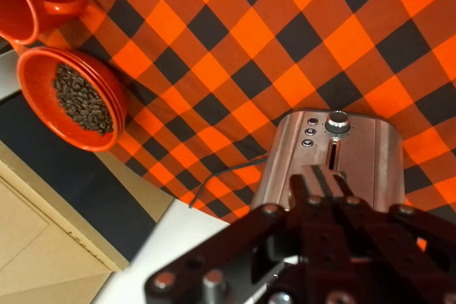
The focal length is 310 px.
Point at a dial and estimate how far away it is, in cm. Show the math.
Position in the image: (337, 121)
Endpoints: (324, 125), (348, 120)
Apparent size = √((348 − 324)² + (125 − 120)²) = 25 px
Real size ≈ 2.6 cm
Depth = focal length × real size / apparent size = 310 × 2.6 / 25 = 32.2 cm
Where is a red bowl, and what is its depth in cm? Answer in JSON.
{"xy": [44, 97], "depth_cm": 48.6}
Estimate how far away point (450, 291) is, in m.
0.073
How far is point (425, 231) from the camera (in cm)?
11.1
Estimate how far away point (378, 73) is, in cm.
34.8
